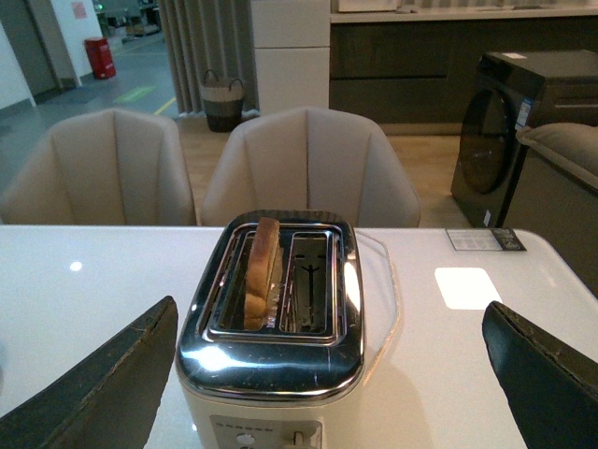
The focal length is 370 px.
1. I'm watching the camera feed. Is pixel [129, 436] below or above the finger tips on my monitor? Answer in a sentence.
Pixel [129, 436] appears below the finger tips in the image.
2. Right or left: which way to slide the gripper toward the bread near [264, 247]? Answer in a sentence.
I'd say left.
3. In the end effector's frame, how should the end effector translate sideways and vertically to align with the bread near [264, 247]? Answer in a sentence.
You'd move 4.1 centimeters left and 11.8 centimeters down.
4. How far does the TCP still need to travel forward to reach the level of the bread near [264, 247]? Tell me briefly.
Something like 21.5 centimeters.
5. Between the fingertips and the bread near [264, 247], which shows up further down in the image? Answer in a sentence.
The fingertips are further down in the image.
